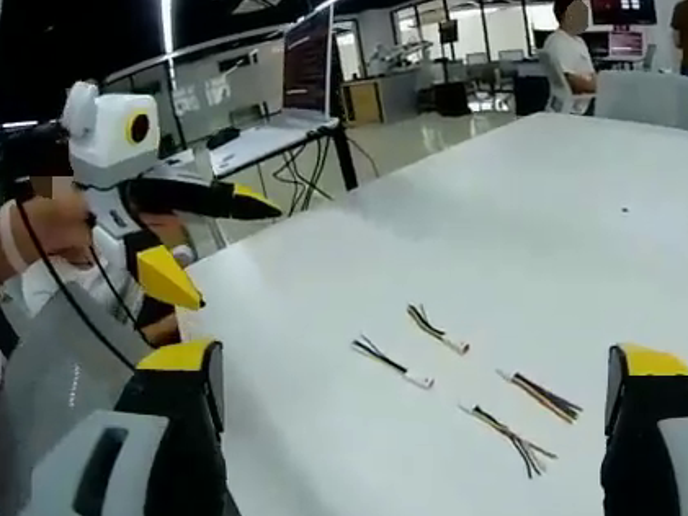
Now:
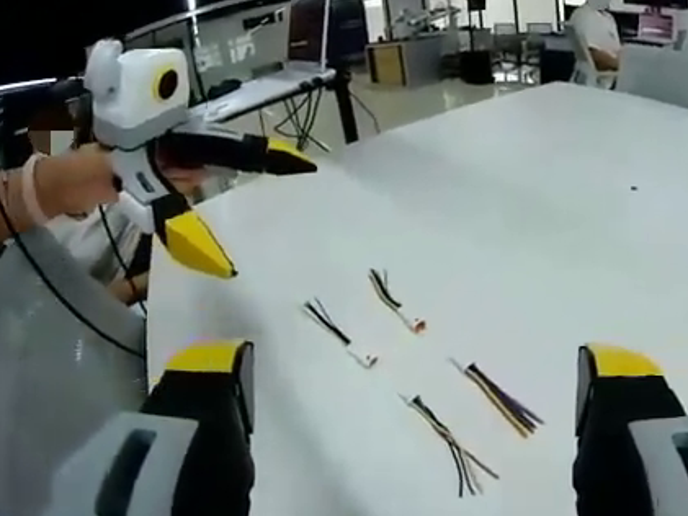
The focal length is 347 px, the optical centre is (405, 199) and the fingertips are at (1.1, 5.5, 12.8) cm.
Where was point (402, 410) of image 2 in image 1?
[465, 418]
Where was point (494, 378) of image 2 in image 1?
[536, 381]
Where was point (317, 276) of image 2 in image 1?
[360, 315]
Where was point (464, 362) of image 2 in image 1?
[509, 372]
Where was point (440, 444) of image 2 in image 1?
[503, 440]
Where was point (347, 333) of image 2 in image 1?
[401, 363]
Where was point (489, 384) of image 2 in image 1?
[534, 387]
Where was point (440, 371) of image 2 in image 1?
[491, 382]
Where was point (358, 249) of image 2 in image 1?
[388, 286]
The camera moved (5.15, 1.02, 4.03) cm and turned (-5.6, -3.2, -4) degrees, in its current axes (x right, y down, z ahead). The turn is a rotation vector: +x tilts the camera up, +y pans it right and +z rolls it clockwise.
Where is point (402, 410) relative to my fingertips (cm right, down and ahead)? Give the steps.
Same point in image 1: (465, 418)
Lens distortion: too large to triangulate
Estimated depth ≈ 20.1 cm
Right of the camera ≈ -0.2 cm
Down from the camera ≈ 14.1 cm
Offset = (right, down, depth) − fingertips = (-0.2, 14.1, 20.1) − (1.1, 5.5, 12.8) = (-1.3, 8.6, 7.3) cm
Between the fingers? no
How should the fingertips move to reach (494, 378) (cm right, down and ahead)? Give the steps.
Same point in image 1: (536, 381)
Lens distortion: too large to triangulate
Estimated depth ≈ 21.4 cm
Right of the camera ≈ 6.2 cm
Down from the camera ≈ 12.5 cm
Offset = (right, down, depth) − fingertips = (6.2, 12.5, 21.4) − (1.1, 5.5, 12.8) = (5.1, 7.0, 8.6) cm
Between the fingers? no
